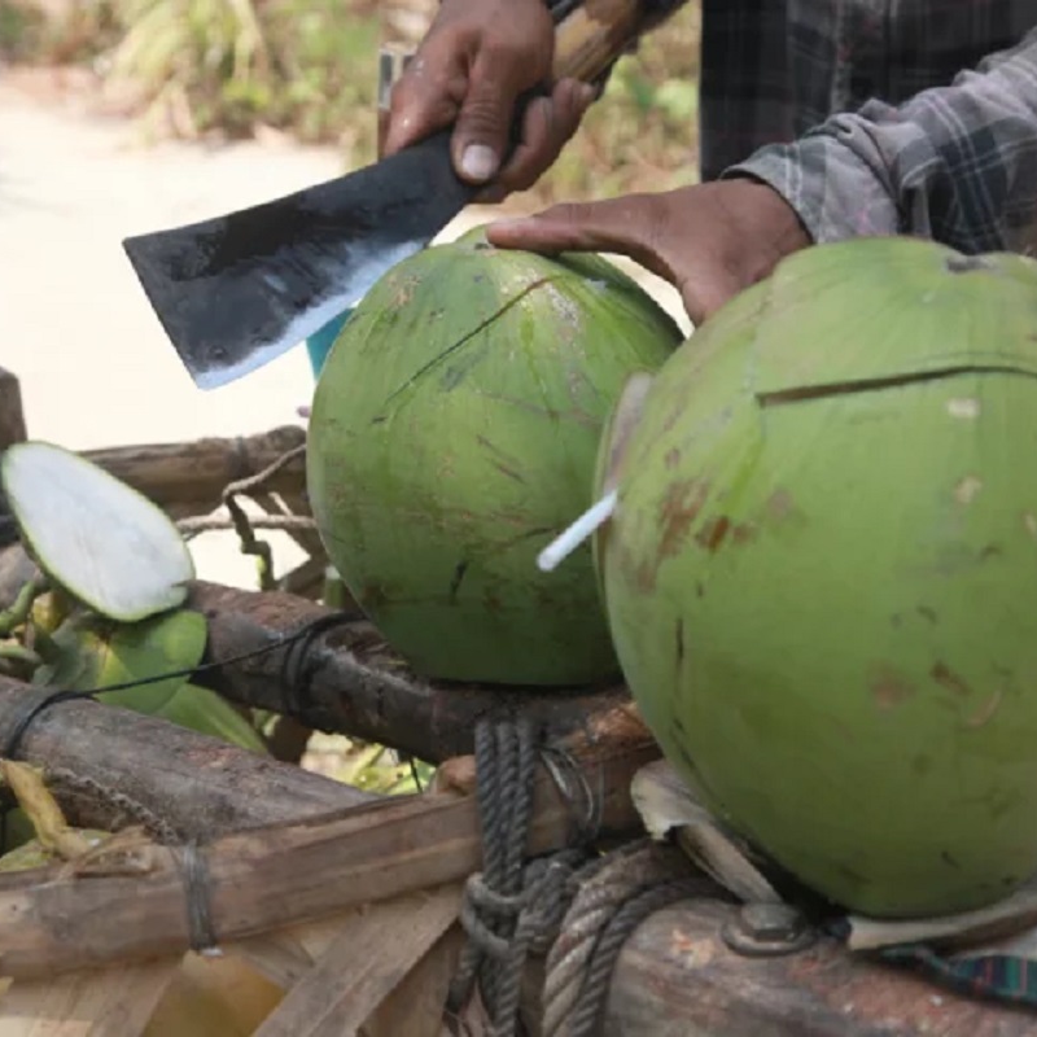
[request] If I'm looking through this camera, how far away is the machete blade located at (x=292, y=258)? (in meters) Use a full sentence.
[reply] Along the camera's viewing axis, the machete blade located at (x=292, y=258) is 1.319 meters out.
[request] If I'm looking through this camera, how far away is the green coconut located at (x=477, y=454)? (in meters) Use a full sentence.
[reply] Along the camera's viewing axis, the green coconut located at (x=477, y=454) is 1.179 meters out.
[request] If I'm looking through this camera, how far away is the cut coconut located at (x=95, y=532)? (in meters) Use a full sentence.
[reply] Along the camera's viewing axis, the cut coconut located at (x=95, y=532) is 1.416 meters out.
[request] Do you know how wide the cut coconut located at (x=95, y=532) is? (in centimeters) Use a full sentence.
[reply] The true width of the cut coconut located at (x=95, y=532) is 6.3 centimeters.
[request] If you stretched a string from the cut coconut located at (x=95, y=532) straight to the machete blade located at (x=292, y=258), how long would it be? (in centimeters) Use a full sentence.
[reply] The actual distance between the cut coconut located at (x=95, y=532) and the machete blade located at (x=292, y=258) is close to 19.2 centimeters.
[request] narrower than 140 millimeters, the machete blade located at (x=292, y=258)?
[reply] yes
